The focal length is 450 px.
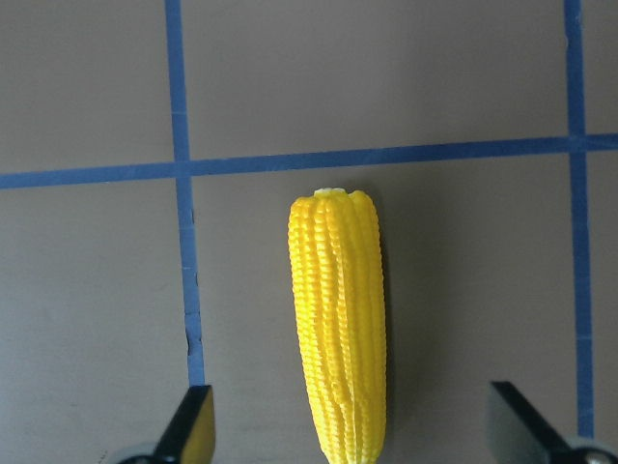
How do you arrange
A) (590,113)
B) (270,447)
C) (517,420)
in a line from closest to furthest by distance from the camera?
1. (517,420)
2. (590,113)
3. (270,447)

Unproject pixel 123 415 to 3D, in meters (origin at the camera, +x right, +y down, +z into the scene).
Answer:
(-0.123, 0.119, 0.290)

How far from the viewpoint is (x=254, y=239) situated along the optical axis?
27.8 cm

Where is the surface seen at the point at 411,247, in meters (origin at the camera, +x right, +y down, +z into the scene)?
(0.060, 0.010, 0.272)

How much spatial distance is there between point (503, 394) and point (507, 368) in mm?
156

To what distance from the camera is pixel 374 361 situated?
0.242m

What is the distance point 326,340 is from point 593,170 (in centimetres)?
18.5

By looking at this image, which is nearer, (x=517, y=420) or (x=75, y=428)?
(x=517, y=420)

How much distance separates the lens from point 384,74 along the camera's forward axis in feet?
0.872

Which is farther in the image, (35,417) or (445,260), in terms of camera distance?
(35,417)

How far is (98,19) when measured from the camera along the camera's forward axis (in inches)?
10.79

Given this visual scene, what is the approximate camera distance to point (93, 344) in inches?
11.33

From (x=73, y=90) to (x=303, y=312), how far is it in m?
0.199

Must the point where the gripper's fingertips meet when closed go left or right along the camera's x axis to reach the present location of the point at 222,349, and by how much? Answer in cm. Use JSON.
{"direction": "left", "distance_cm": 6.9}

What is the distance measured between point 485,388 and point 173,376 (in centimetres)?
19.6

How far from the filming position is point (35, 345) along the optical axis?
0.953 feet

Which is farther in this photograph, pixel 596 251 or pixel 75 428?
pixel 75 428

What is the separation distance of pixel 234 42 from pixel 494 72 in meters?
0.156

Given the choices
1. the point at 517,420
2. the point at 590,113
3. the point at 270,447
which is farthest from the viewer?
the point at 270,447

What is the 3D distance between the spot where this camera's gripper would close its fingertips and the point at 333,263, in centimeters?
8.2

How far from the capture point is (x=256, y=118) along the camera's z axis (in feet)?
0.893

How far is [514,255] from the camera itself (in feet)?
0.879

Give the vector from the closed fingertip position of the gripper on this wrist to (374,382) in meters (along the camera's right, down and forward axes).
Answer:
(0.021, 0.024, 0.083)

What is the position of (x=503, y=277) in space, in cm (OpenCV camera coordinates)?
(11.5, 2.8, 26.9)

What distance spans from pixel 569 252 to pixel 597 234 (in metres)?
0.019

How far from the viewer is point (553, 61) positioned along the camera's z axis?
259mm

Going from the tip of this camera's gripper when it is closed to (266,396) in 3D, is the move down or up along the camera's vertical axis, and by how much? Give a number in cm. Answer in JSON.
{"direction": "down", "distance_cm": 4.7}
